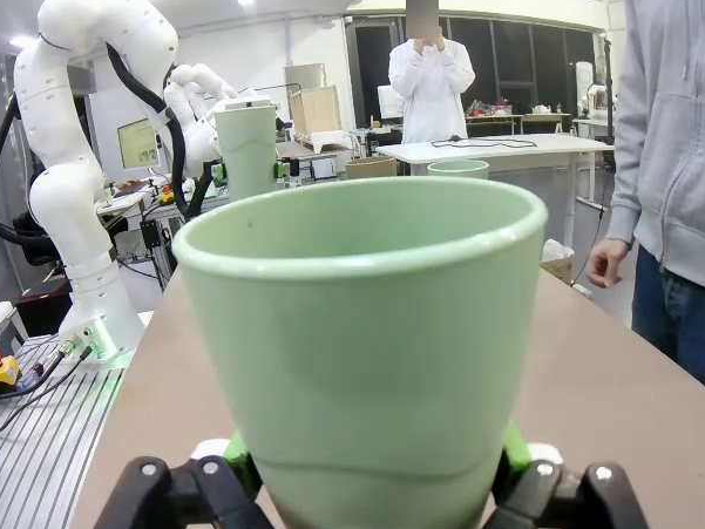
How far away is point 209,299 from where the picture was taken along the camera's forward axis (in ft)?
0.218

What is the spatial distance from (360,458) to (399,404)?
0.049 ft

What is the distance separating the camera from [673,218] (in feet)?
1.658

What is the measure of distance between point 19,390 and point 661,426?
102.2 cm

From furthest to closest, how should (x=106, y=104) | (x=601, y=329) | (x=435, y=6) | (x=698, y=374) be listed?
(x=106, y=104) > (x=435, y=6) > (x=698, y=374) > (x=601, y=329)

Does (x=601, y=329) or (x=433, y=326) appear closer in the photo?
(x=433, y=326)

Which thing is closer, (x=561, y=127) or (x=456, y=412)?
(x=456, y=412)

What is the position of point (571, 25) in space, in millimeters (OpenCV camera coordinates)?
(3513, -3858, 5341)

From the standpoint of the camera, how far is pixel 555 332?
0.438 metres

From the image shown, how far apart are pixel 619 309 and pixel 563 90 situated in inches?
207.89

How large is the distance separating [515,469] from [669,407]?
1.076ft

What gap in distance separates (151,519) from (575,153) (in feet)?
6.993

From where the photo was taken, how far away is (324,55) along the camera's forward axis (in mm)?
5206

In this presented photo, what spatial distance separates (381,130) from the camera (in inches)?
215.41

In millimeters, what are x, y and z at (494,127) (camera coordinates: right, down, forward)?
(2221, -2157, 6108)

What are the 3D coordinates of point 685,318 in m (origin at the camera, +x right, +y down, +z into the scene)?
(0.538, 0.084, 0.524)

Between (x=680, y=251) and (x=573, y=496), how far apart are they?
0.622 m

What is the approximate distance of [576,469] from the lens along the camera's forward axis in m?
0.263

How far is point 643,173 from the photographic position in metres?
0.585

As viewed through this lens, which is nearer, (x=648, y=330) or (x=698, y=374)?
(x=698, y=374)

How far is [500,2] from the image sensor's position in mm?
4977

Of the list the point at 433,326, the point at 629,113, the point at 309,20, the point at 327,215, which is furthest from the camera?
the point at 309,20

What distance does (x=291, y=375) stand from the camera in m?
0.065
